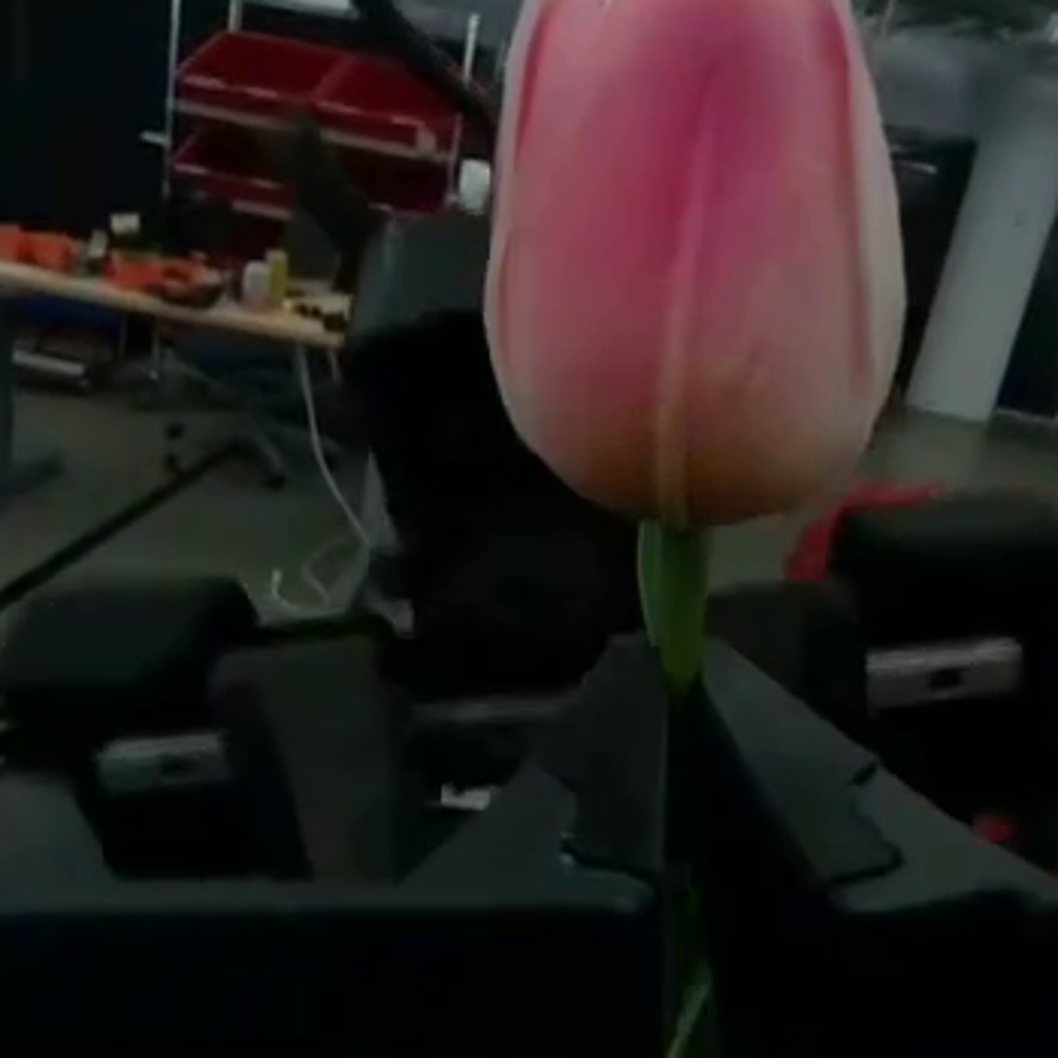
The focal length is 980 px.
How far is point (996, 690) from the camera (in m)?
0.178
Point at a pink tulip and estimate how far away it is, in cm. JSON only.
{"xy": [693, 228], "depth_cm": 8.3}
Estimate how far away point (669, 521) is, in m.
0.092
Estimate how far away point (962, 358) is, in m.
5.759
